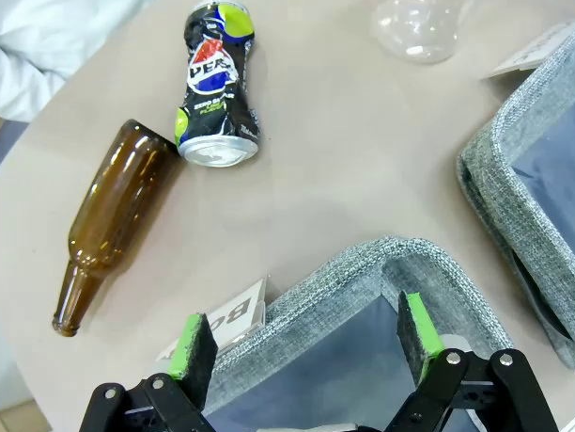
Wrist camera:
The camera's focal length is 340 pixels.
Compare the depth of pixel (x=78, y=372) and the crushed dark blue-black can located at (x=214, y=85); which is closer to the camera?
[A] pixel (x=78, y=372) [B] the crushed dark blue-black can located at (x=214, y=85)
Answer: B
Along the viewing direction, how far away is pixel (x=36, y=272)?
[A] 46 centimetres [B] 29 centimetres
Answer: B
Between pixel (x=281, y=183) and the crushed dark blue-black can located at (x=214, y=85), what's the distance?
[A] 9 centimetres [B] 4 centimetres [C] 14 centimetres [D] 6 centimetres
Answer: A
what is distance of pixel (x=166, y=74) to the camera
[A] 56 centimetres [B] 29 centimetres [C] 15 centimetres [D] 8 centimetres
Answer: B
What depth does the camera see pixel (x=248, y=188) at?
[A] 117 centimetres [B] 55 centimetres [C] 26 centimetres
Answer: C
